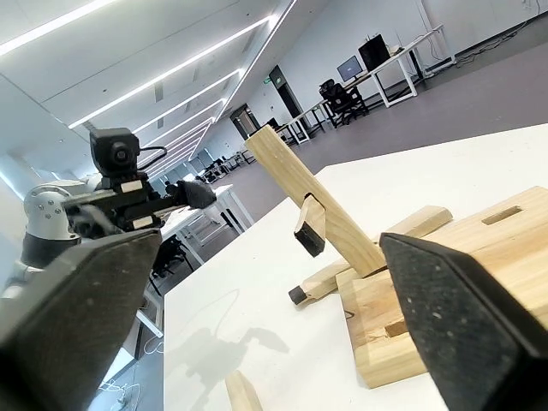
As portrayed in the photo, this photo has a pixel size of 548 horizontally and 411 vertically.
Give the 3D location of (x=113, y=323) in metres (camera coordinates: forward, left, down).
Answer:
(0.073, 0.045, 0.029)

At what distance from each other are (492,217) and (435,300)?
0.939 feet

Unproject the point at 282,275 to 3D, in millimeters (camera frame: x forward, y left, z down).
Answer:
(472, -17, 100)

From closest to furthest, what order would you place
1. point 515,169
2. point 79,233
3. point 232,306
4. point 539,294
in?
1. point 539,294
2. point 79,233
3. point 515,169
4. point 232,306

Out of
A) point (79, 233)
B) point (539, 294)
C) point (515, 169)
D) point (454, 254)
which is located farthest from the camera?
point (515, 169)

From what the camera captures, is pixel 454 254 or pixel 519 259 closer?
pixel 454 254

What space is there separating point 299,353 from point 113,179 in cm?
28.5

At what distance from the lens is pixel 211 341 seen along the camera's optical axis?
41.9 cm

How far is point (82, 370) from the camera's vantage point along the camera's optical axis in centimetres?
6.2

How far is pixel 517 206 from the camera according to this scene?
26.7 centimetres

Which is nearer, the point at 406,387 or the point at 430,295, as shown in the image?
the point at 430,295

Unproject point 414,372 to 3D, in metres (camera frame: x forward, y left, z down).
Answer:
(0.212, -0.116, 0.124)

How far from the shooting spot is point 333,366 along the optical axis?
258 mm

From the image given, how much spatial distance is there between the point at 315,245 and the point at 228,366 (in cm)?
25.6

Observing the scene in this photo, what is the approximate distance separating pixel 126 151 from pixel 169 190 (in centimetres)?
6.0

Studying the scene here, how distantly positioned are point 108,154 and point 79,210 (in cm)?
6.5

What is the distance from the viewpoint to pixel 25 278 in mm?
328

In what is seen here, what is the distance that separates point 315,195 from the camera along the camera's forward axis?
29.0cm

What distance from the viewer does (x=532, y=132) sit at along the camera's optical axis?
16.14 inches

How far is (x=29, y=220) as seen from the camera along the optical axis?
0.338 meters

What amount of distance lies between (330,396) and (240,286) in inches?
12.55

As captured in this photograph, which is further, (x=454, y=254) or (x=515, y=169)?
(x=515, y=169)

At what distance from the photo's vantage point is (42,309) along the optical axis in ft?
0.175
